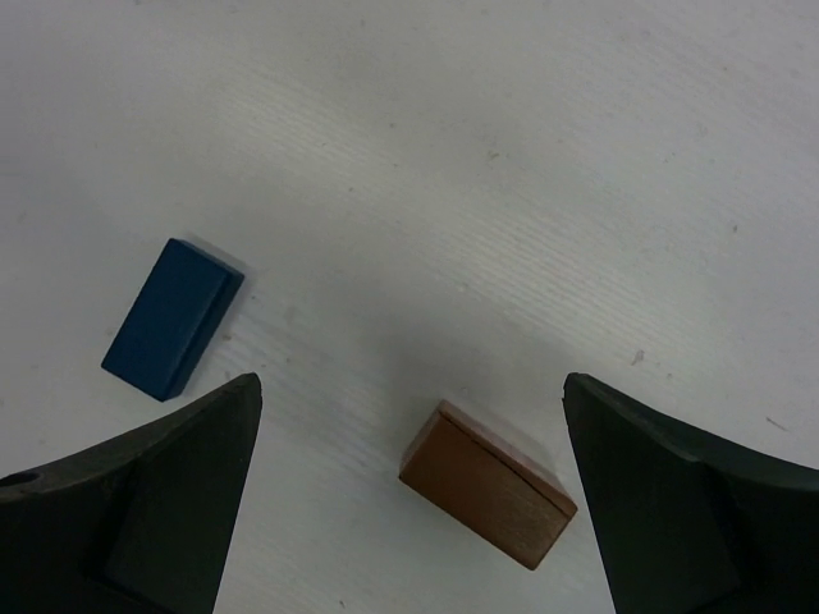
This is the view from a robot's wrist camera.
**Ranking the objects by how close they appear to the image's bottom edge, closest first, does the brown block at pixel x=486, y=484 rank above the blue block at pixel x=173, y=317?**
Yes.

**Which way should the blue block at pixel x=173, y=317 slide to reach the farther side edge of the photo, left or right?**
Right.

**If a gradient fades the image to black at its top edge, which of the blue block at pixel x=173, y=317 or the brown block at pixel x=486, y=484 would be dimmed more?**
The blue block.

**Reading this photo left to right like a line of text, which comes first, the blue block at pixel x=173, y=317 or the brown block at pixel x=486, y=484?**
The blue block.

